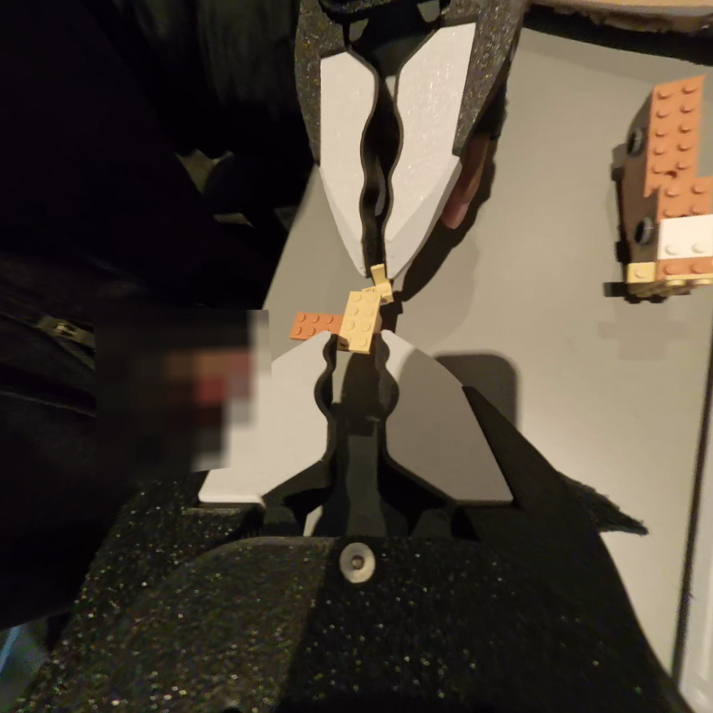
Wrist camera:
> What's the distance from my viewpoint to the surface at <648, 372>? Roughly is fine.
0.14 meters
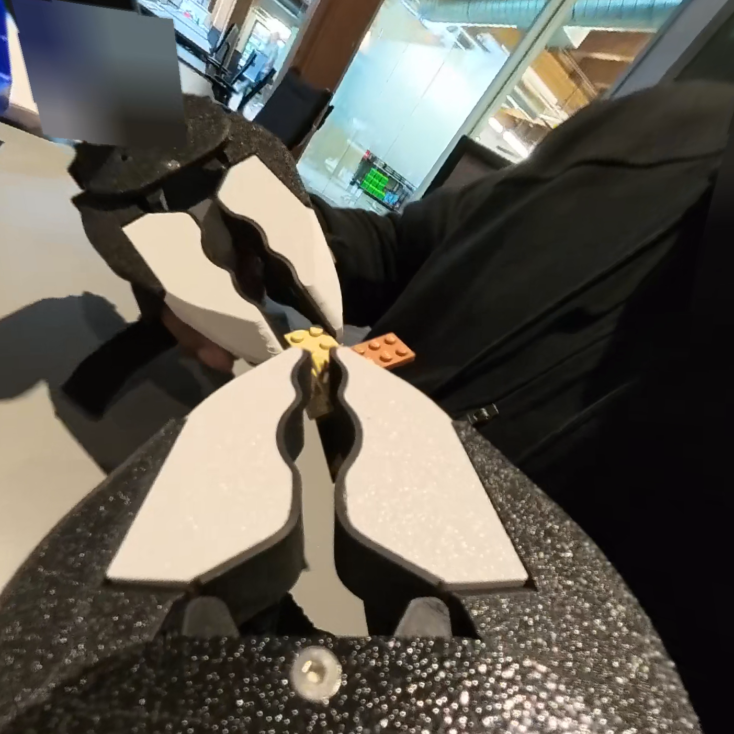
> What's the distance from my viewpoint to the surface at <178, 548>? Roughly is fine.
0.06 meters
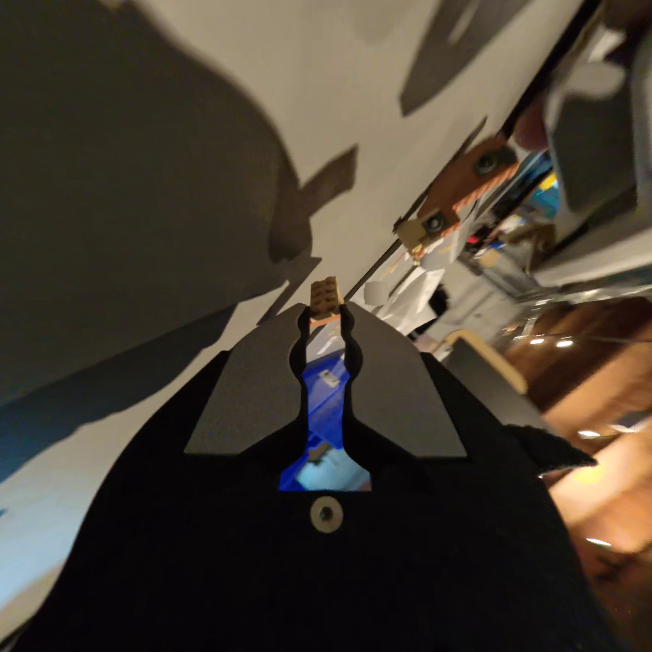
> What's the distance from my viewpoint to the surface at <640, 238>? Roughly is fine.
0.08 meters
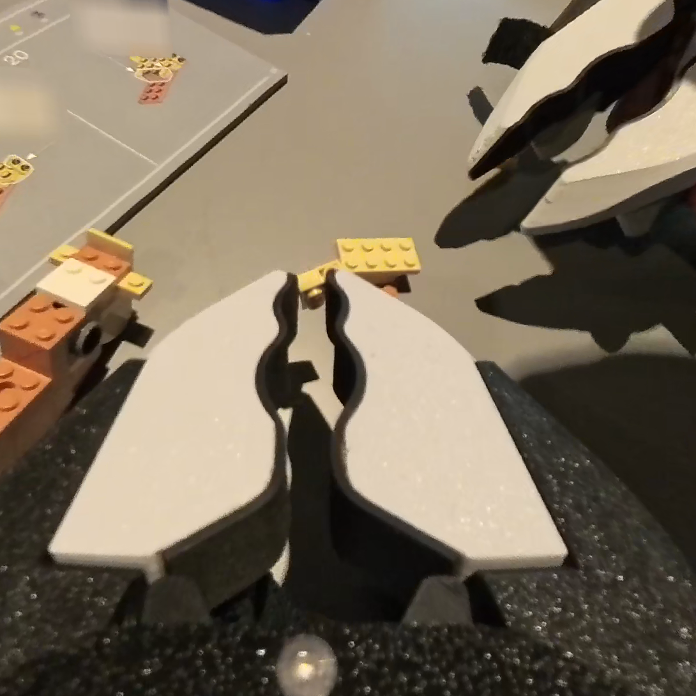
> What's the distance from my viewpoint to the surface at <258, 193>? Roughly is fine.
0.22 meters
